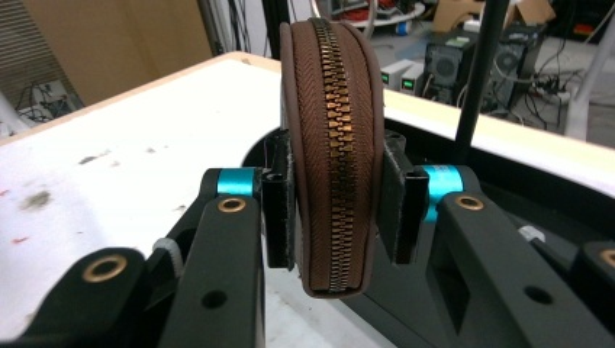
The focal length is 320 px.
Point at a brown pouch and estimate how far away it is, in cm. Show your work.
Location: (331, 145)
Opposite edges: (295, 160), (382, 151)
Span in the image = √((382 − 295)² + (160 − 151)²) = 87 px
True span ≈ 2.7 cm
Depth = focal length × true span ÷ span in the image = 320 × 2.7 ÷ 87 = 9.9 cm
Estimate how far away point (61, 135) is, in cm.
40.8
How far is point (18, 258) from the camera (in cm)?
24.8
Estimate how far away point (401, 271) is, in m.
0.200
